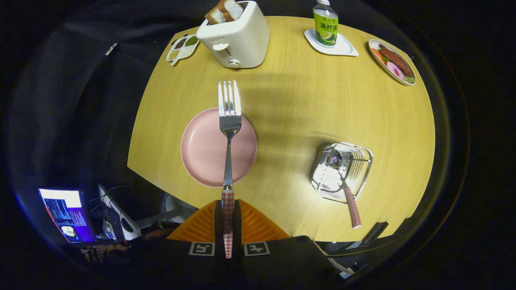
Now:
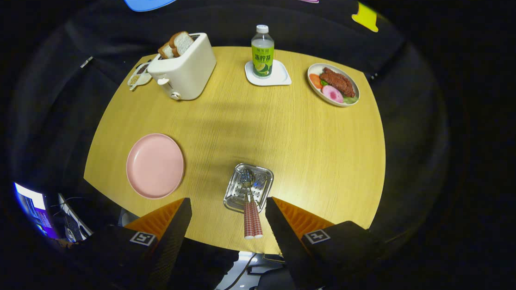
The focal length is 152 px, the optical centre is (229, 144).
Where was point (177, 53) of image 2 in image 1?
[230, 18]
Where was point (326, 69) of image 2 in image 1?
[381, 46]
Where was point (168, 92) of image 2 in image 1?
[224, 60]
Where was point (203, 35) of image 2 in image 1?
[253, 2]
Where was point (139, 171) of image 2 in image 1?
[196, 154]
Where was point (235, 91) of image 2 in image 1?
[303, 58]
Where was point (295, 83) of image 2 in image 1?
[361, 55]
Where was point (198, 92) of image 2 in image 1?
[261, 59]
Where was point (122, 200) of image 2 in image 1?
[176, 189]
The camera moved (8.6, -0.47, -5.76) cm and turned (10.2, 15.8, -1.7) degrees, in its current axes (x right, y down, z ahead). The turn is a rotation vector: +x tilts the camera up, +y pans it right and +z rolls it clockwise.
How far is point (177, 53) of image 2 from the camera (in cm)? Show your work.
Match in image 1: (230, 18)
Lens distortion: too large to triangulate
Estimated depth ≈ 33.1 cm
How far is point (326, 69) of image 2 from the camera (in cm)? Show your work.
Match in image 1: (381, 46)
Lens distortion: too large to triangulate
Estimated depth ≈ 38.5 cm
